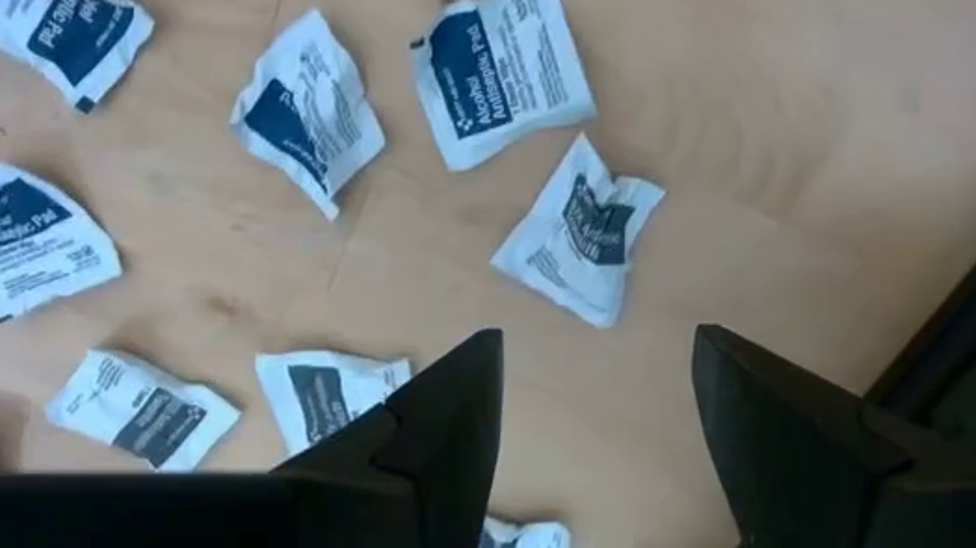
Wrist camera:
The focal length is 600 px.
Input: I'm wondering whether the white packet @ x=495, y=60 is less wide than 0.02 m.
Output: Nope
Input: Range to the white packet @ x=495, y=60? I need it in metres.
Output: 0.177 m
